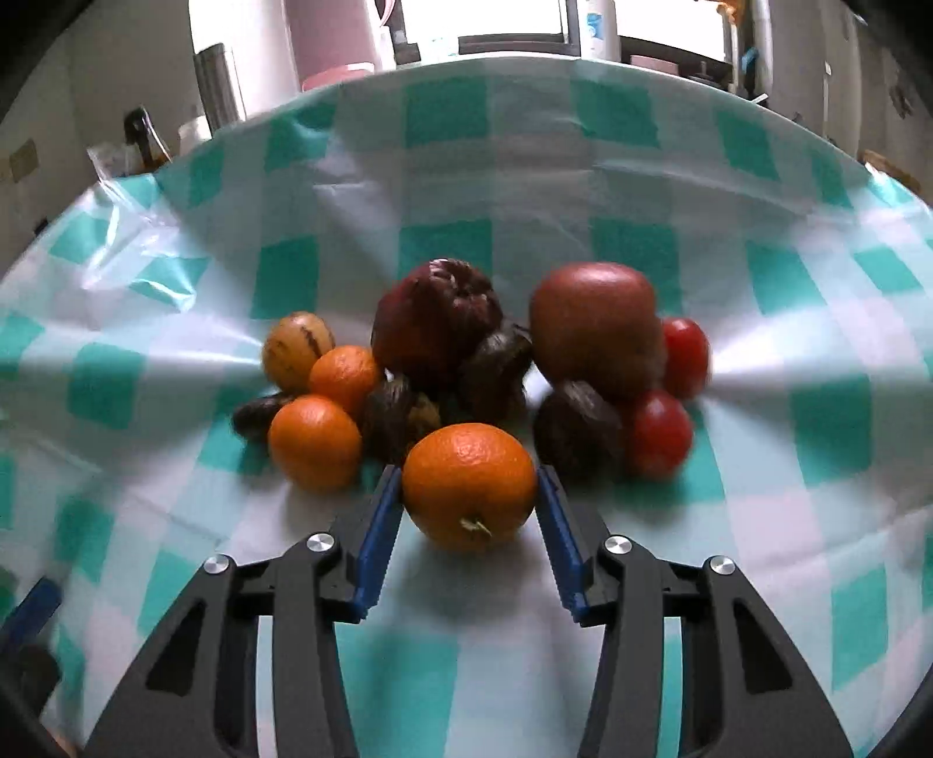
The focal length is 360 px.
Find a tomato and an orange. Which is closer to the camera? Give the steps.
Tomato: at (688, 346), depth ≈ 15.3 cm
Orange: at (467, 477), depth ≈ 10.4 cm
Comparison: 10.4 < 15.3
Answer: orange
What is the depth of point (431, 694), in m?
0.09
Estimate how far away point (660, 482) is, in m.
0.14
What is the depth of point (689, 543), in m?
0.12
